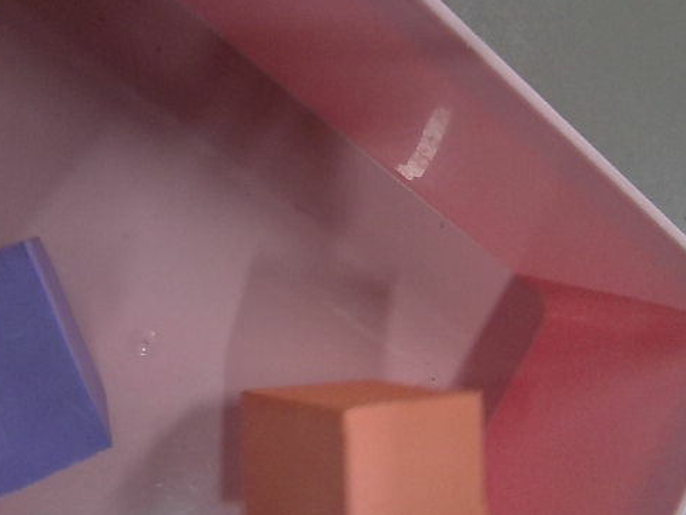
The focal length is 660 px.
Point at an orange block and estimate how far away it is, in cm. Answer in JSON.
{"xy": [364, 470], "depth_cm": 21.1}
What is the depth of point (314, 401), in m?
0.228
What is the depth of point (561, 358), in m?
0.294
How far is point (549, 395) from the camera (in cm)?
28.6
